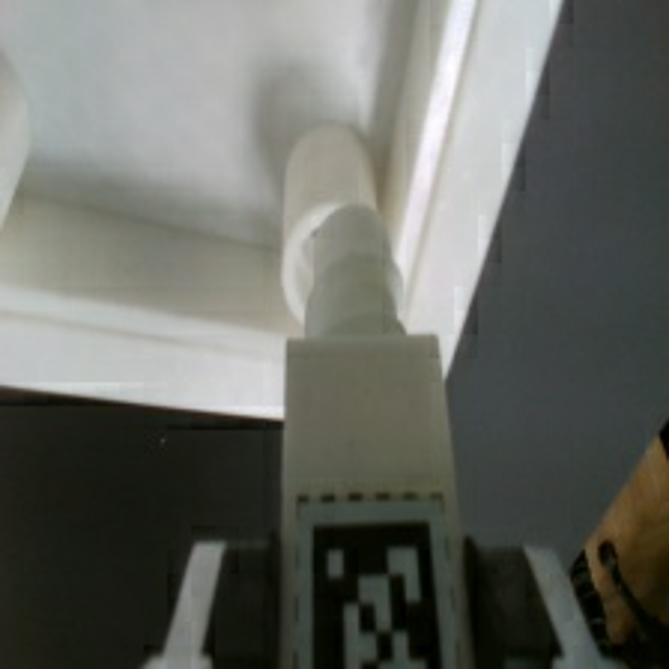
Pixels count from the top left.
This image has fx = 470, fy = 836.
Report the depth value at the spot at (22, 85). Measure in millimeters. No need to be exact.
142 mm.
Could you estimate how far the spot at (512, 49) is from the camera (millimeters)? No need to be exact.
122 mm.
Which one is closer up, the spot at (580, 213) or the spot at (449, 288)?
The spot at (449, 288).
